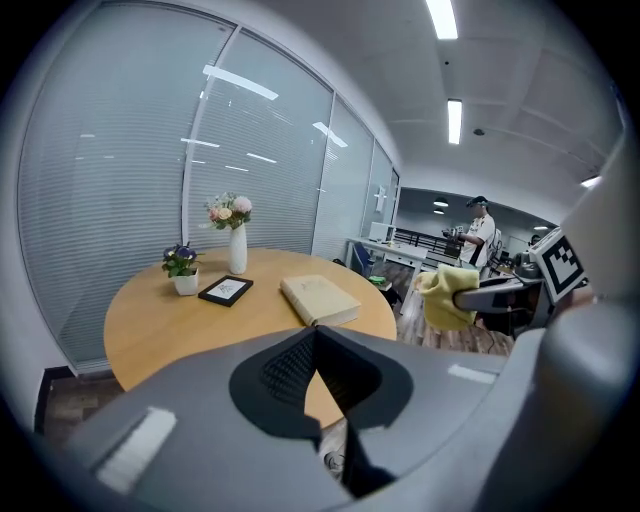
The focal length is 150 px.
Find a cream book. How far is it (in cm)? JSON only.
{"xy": [318, 301], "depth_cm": 38.7}
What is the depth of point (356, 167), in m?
1.81
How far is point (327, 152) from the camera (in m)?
1.34
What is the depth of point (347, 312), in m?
0.37
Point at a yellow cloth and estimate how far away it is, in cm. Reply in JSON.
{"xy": [438, 287], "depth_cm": 17.3}
